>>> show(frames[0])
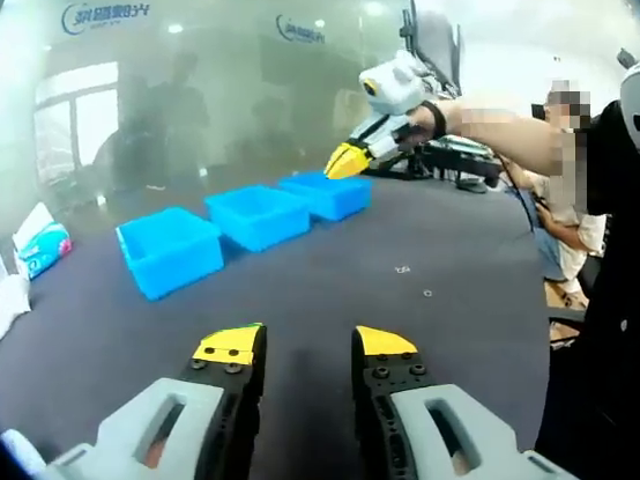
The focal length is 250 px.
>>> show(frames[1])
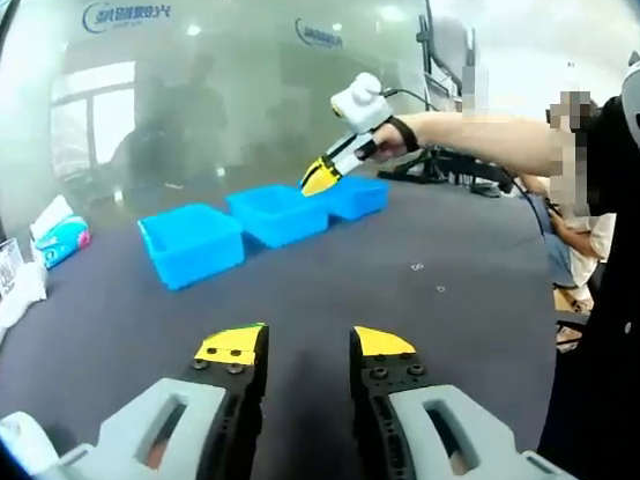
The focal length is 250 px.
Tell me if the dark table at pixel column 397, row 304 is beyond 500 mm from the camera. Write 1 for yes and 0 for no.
0
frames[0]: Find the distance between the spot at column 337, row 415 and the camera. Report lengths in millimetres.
126
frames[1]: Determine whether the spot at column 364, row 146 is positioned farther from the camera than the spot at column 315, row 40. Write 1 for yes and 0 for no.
0
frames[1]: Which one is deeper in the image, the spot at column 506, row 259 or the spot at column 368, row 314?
spot at column 506, row 259
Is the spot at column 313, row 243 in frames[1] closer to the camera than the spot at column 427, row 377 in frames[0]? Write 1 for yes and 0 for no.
0
